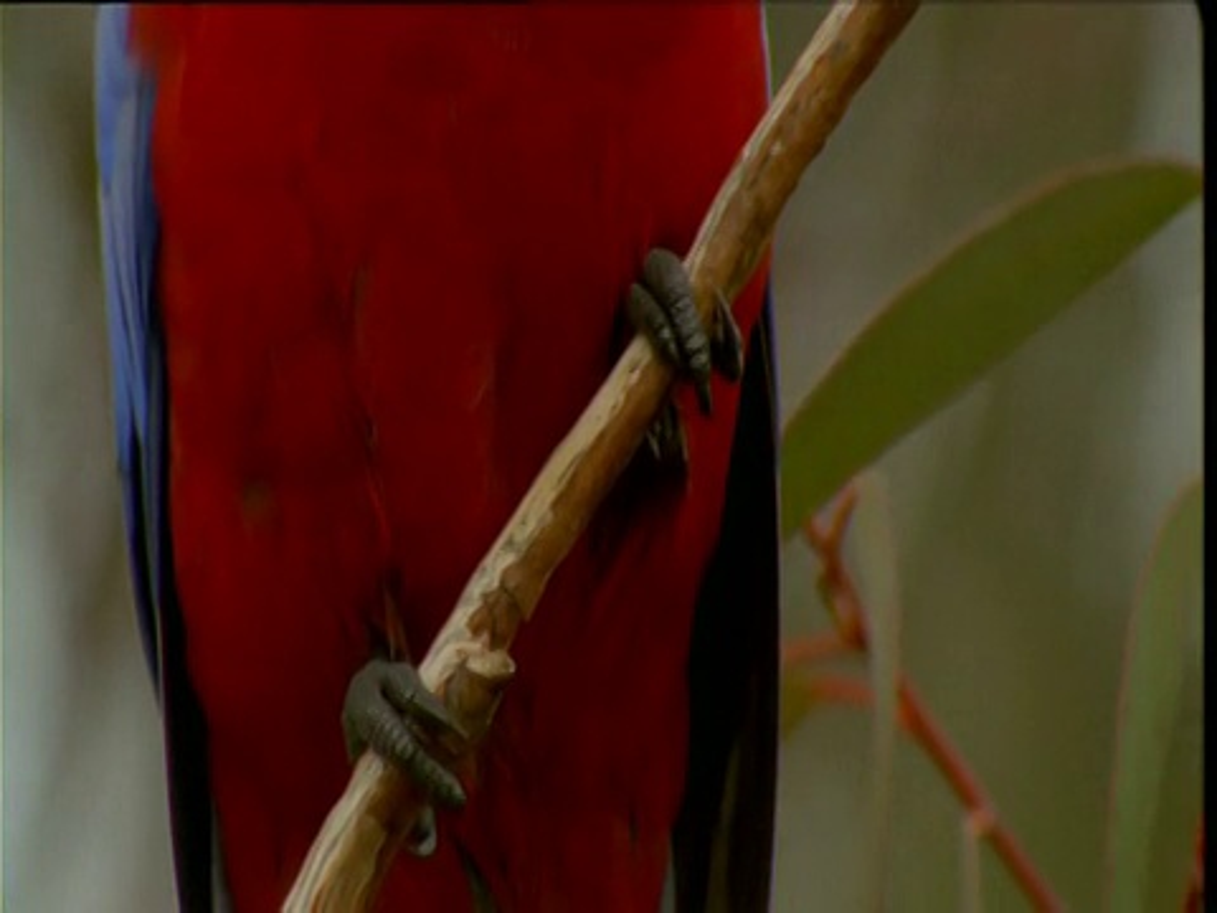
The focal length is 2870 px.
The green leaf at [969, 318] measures 1.5 centimeters across.
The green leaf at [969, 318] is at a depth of 37.7 centimeters.
